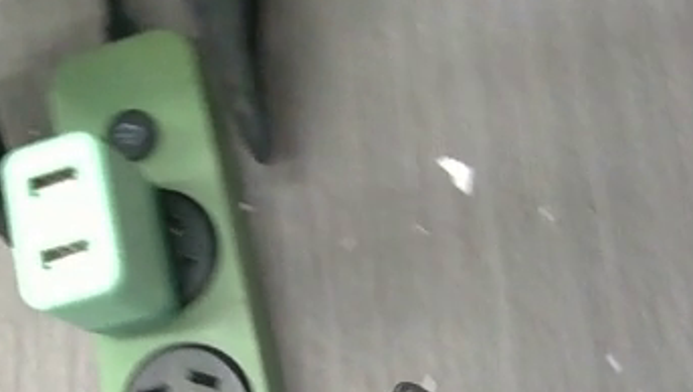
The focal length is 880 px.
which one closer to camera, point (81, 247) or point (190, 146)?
Point (81, 247).
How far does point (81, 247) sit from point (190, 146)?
0.063 metres.
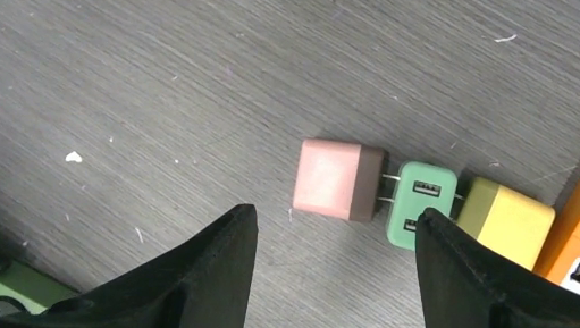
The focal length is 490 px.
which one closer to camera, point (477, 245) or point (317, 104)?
Point (477, 245).
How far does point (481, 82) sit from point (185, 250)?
0.220 metres.
